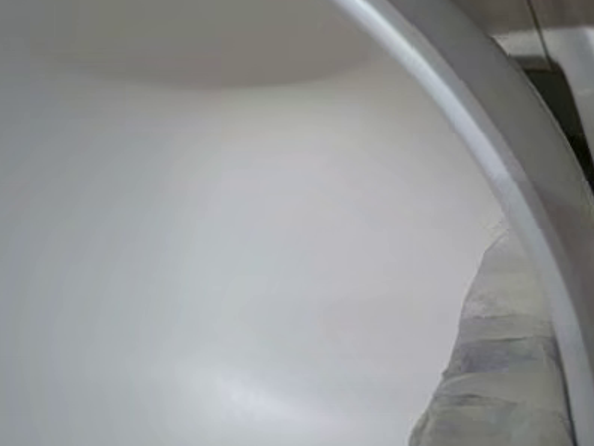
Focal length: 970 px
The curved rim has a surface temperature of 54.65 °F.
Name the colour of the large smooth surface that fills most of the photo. Whitish grey
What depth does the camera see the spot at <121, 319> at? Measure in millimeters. around 163 mm
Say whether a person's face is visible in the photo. No, none is visible.
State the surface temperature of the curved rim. The curved rim's surface temperature is 54.65 °F.
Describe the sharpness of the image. The image is soft and somewhat blurry, with little fine detail.
